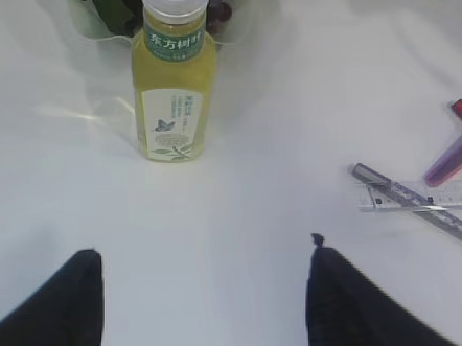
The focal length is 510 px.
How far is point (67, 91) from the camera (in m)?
0.499
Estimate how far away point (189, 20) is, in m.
0.309
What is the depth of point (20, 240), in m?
0.433
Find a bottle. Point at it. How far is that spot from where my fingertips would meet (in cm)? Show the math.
Where the fingertips would meet: at (206, 285), depth ≈ 12.0 cm
Bottle: at (172, 47), depth ≈ 33.0 cm
Ahead = object depth - fingertip depth = 33.0 - 12.0 = 21.0 cm
Right of the fingertips ≈ -1.7 cm
Down from the fingertips ≈ -9.7 cm
Total distance = √(ahead² + right² + down²) = √(21.0² + (-1.7)² + (-9.7)²) = 23.2 cm
